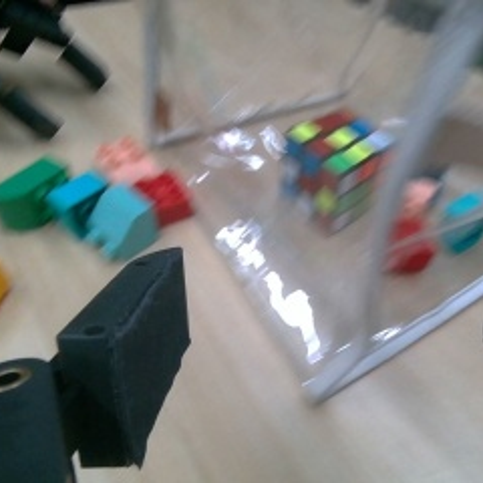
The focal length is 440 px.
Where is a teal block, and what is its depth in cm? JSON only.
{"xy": [119, 224], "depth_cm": 26.4}
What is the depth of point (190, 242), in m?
0.295
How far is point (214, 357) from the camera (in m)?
0.243
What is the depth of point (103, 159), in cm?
31.2
